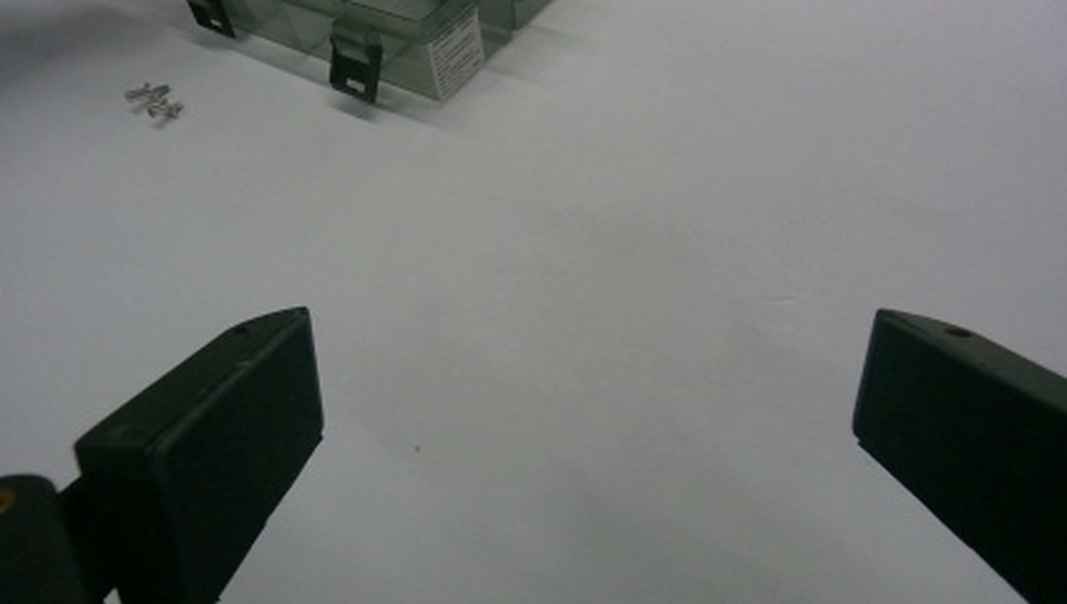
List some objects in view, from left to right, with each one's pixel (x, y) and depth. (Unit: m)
small metal screw: [147, 91], 0.286 m
small metal screw: [162, 109], 0.274 m

